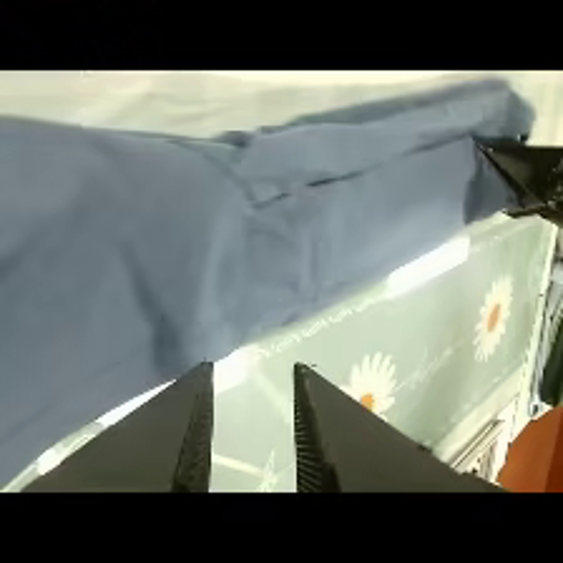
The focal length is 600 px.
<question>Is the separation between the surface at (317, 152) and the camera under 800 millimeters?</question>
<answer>yes</answer>
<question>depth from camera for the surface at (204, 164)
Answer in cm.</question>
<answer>33.4 centimeters</answer>
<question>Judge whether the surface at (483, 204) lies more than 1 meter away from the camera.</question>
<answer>no</answer>
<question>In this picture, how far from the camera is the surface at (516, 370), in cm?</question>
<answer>90.1 centimeters</answer>
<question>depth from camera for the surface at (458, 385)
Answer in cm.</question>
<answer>73.0 centimeters</answer>
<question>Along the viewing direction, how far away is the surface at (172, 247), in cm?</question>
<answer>33.1 centimeters</answer>
